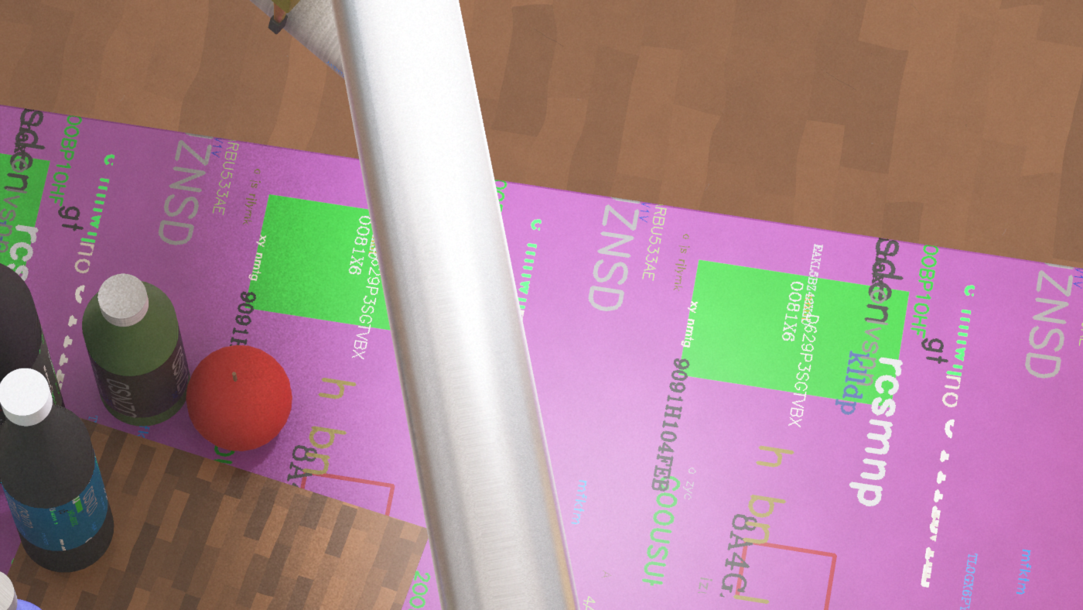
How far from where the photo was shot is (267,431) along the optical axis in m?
3.095

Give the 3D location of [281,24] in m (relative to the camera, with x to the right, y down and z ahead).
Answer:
(-0.164, -0.177, 3.094)

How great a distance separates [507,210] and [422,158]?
1.618 feet

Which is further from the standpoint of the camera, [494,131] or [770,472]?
[494,131]

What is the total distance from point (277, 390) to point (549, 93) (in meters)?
0.984

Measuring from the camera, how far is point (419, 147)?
2.707 metres

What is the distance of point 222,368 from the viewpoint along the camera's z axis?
10.134 feet

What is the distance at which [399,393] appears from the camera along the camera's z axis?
10.318 ft

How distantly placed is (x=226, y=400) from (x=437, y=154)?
42.8 cm

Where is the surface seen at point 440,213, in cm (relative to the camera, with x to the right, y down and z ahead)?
(-5.5, -5.0, 268.2)

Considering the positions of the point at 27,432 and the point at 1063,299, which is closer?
the point at 27,432

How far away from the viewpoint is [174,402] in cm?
312.7

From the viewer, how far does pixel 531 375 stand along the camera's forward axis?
8.721ft

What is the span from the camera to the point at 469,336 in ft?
8.654

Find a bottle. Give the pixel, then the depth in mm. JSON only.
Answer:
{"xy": [51, 477], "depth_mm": 2965}

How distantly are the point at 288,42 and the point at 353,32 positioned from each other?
1294 mm

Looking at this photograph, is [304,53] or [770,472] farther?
[304,53]

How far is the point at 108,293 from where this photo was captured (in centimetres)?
302.1
